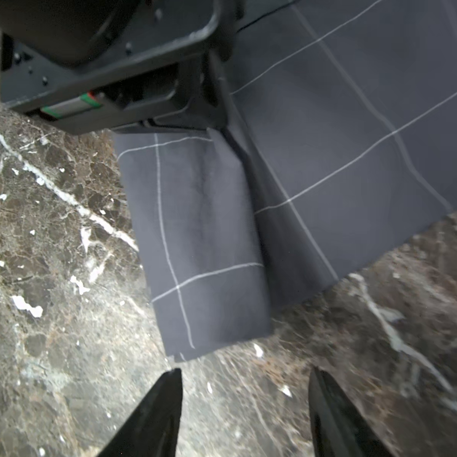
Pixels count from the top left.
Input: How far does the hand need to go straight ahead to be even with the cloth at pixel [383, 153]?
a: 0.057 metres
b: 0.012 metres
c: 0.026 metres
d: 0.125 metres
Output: d
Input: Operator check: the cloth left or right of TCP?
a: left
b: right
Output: b
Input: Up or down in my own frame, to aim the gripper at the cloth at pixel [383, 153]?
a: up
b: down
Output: a
